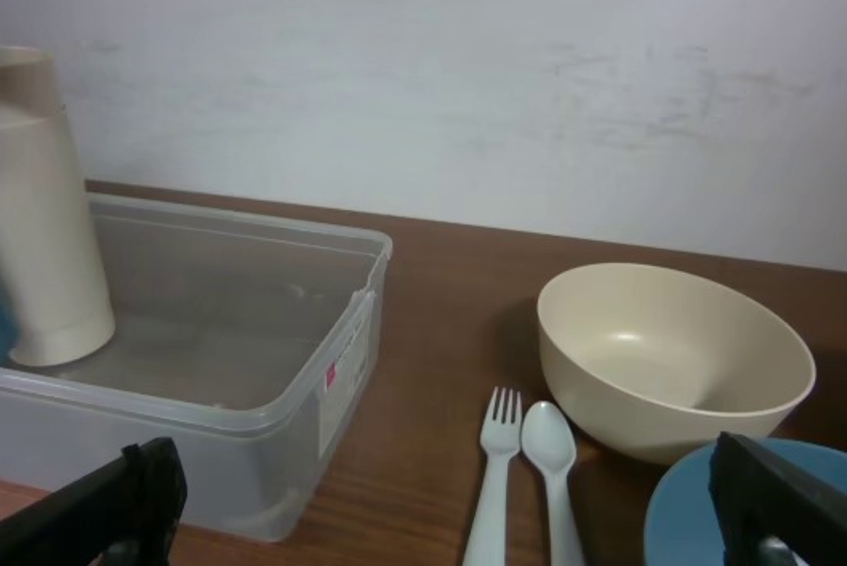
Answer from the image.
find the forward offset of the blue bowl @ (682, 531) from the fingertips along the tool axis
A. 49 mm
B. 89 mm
B
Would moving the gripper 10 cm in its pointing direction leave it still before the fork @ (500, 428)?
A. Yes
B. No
A
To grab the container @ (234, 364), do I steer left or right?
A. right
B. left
B
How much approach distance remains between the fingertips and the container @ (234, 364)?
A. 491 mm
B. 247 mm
B
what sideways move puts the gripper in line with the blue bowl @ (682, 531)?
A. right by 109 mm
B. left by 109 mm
A
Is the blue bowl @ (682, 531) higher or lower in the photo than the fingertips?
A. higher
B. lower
B
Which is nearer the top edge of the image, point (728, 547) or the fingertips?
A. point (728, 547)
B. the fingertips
B
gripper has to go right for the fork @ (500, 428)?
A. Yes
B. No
A
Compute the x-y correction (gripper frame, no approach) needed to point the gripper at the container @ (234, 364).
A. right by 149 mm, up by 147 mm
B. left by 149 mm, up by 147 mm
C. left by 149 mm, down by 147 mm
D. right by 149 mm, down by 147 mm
C
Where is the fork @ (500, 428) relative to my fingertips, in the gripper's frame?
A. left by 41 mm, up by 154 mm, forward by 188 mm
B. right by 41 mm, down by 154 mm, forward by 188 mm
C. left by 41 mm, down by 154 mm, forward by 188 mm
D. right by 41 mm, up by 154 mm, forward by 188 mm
B
